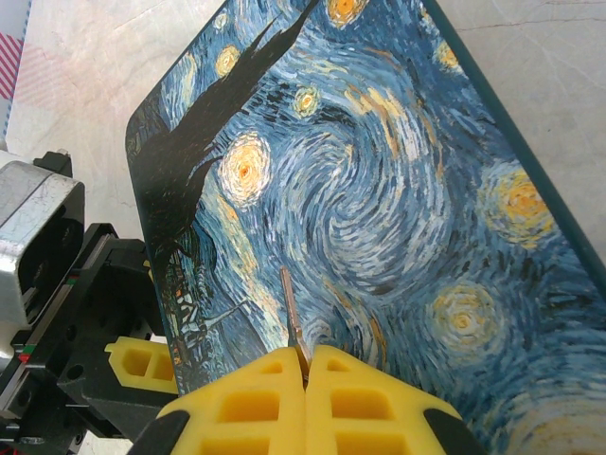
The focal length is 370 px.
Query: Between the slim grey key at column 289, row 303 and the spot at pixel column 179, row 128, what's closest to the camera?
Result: slim grey key at column 289, row 303
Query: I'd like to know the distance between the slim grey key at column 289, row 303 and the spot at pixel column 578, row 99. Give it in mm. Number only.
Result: 122
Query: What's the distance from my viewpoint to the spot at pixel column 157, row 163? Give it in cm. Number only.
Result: 14.7
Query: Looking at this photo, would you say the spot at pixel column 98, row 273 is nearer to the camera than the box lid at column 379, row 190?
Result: No.
